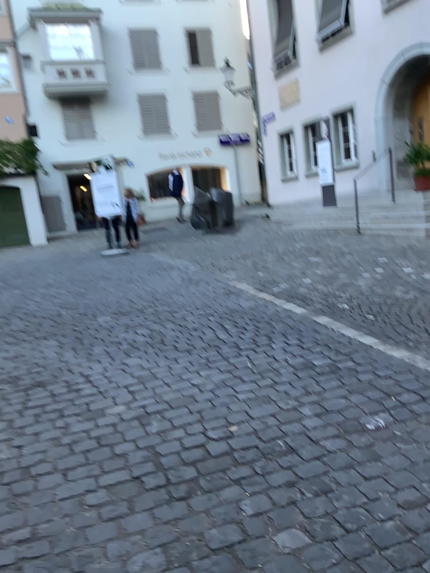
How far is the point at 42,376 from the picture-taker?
355 cm

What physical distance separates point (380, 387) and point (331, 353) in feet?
2.00

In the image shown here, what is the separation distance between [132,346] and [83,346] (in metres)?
0.46

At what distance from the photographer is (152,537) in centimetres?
183

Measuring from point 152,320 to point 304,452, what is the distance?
2668 millimetres

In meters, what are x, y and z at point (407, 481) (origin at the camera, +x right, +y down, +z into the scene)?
(0.83, 0.86, 2.04)

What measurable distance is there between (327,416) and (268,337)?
1.34 meters

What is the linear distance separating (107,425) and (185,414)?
45cm

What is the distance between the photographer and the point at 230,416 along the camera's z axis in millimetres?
2703

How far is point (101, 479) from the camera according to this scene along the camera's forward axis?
7.31 feet

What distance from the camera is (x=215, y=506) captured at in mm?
1978

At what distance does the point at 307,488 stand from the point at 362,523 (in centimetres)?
29

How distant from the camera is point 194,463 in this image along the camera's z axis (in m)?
2.29

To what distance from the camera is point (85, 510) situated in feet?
6.64

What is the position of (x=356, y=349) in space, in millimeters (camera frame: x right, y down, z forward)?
(1049, 509, 3520)

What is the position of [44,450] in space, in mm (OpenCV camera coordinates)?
(-896, 899, 2525)

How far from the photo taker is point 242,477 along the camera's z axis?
84.9 inches

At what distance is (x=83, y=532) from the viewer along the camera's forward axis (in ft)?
6.20
